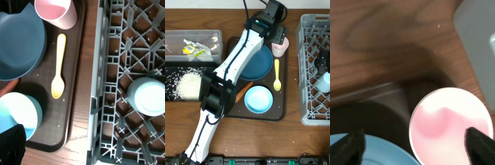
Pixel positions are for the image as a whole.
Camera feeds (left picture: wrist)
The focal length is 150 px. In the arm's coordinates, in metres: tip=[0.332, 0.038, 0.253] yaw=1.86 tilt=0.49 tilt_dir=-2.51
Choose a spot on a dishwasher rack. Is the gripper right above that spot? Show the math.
Dishwasher rack: pixel (95, 55)
Where the gripper would land: (113, 100)
Gap right in the image ≈ -0.026 m
Gap up in the image ≈ 0.087 m
Image right, in the arm's axes = (cos(yaw), sin(yaw)) = (cos(1.86), sin(1.86)) = (-0.285, 0.958)
Image up, in the arm's axes = (-sin(yaw), cos(yaw)) = (-0.958, -0.285)
Move = gap right × image right + gap up × image up = -0.026 × (-0.285, 0.958) + 0.087 × (-0.958, -0.285) = (-0.076, -0.050) m
Target = tip + move = (0.332, 0.038) + (-0.076, -0.050) = (0.256, -0.012) m
Length of the move = √((-0.076)² + (-0.050)²) = 0.091 m
Lined up (within 0.02 m)? 0.091 ≥ 0.02, so no
